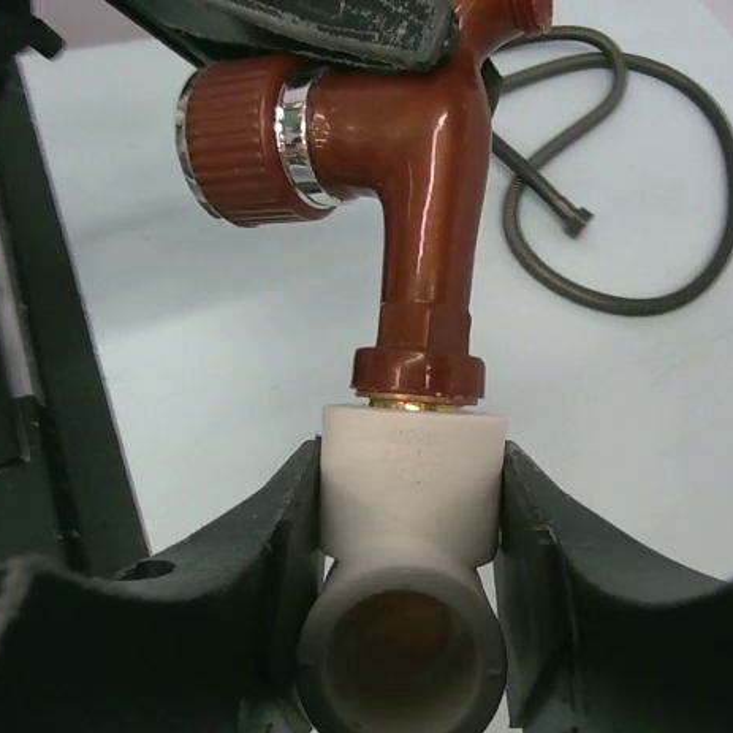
### In top-left-origin pixel coordinates, is the y of the copper faucet minus the y of the white elbow fitting negative or positive?
negative

### In standard image pixel coordinates, would the check x(the white elbow fitting) < x(the copper faucet) pass?
no

### Nudge the copper faucet a little leftward in the picture: are the white elbow fitting and the copper faucet then further apart or closer together?
further apart

### If a printer prints this photo starting from its top edge, which of the copper faucet or the white elbow fitting gets printed first?
the copper faucet

